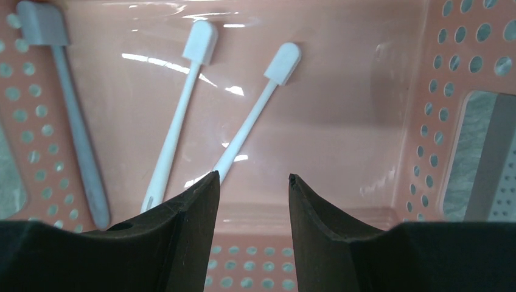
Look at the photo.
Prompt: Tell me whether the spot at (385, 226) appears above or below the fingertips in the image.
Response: Below.

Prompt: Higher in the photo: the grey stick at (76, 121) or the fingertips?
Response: The grey stick at (76, 121).

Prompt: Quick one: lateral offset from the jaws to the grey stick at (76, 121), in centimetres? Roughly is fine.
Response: Left by 14 cm.

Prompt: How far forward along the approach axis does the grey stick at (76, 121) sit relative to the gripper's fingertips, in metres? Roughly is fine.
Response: Approx. 0.06 m.

